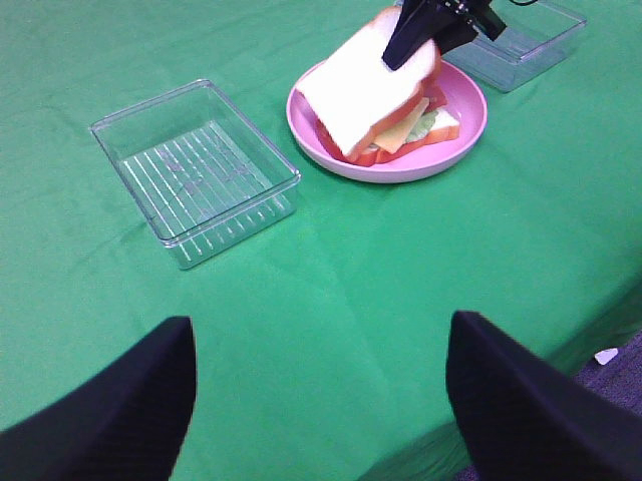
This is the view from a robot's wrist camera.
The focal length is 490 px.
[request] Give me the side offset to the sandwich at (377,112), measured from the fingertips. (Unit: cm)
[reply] 6.0 to the right
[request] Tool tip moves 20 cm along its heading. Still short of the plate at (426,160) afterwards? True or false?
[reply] True
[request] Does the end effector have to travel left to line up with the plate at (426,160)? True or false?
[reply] False
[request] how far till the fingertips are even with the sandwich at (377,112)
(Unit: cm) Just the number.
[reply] 36.8
